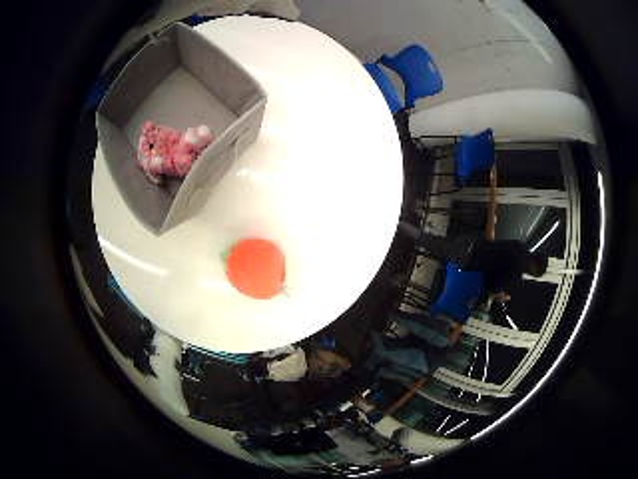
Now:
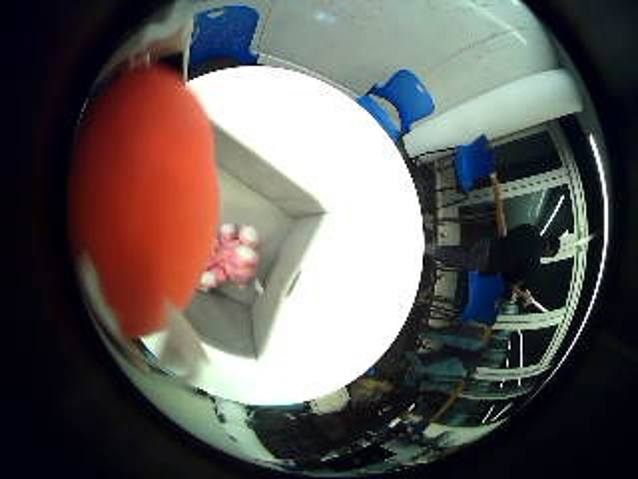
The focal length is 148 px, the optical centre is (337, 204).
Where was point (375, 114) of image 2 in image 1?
[380, 82]
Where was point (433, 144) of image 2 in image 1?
[436, 128]
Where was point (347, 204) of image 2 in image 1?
[315, 135]
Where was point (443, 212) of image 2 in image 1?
[435, 201]
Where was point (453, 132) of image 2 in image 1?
[459, 122]
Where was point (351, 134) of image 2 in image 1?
[337, 77]
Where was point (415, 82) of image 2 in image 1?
[427, 60]
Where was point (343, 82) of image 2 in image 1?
[355, 50]
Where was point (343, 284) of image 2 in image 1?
[295, 217]
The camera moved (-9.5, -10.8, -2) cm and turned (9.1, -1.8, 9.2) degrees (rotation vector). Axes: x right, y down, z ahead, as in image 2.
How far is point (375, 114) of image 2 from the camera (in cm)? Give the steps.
Same point in image 1: (380, 82)
Lens distortion: too large to triangulate
Estimated depth ~ 106.7 cm
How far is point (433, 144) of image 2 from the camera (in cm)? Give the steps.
Same point in image 1: (436, 128)
Lens distortion: too large to triangulate
Estimated depth ~ 155.9 cm
